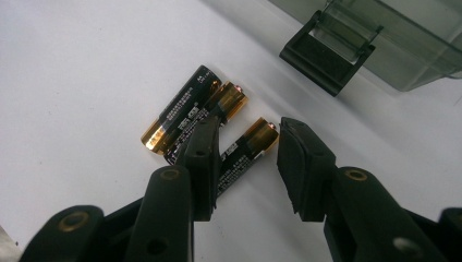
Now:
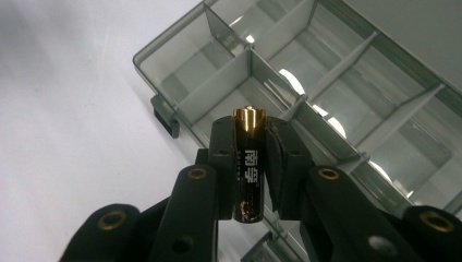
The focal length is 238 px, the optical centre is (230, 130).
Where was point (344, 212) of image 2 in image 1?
on the gripper
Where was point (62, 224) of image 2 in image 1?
[42, 103]
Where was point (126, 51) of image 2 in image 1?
out of view
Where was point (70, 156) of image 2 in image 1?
[35, 22]
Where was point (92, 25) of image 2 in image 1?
out of view
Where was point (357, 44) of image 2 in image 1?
out of view
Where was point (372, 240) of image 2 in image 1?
on the gripper
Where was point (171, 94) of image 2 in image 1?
out of view
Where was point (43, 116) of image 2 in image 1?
out of view
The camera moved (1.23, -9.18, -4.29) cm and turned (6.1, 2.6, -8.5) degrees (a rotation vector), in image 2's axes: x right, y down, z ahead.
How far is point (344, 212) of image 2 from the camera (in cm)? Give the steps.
In image 1: it moves with the camera, so can't triangulate
Depth ≈ 5.6 cm
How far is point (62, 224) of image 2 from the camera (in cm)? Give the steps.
In image 1: (42, 103)
Lens distortion: small
Corrected for the turn = (42, 103) rotated by (-6.1, -2.6, 8.5) degrees = (31, 99)
Disparity in y = 99 - 224 = -125 px
Pixels from centre = 99 - 130 = -31 px
Depth = (focal length × move down - pixels from centre × move ahead) / disparity = (238 × (-9.18) - (-31) × (-4.29)) / (-125) = (-2184.84 - 132.99) / (-125) = -2317.83 / (-125) = 18.5 cm
